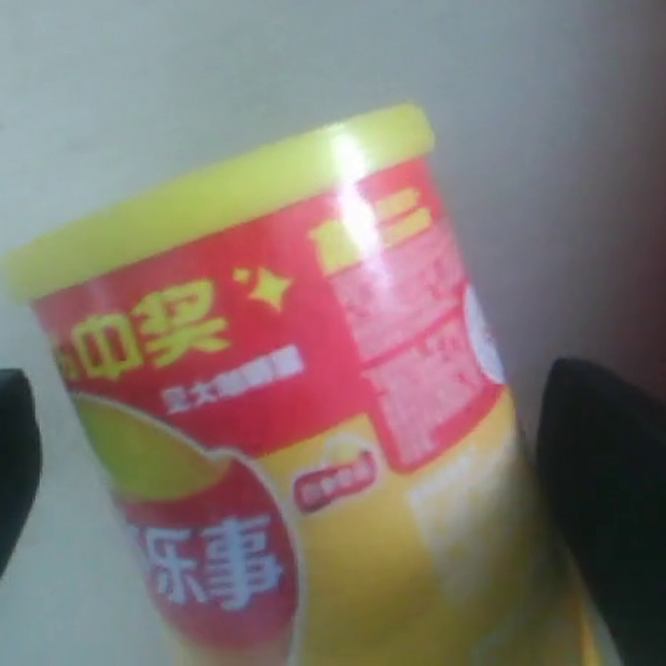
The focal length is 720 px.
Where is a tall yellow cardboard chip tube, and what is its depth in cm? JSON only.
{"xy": [276, 354], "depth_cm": 7.7}
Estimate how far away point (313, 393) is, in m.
0.08
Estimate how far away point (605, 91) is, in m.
0.15
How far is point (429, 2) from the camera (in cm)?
15.0
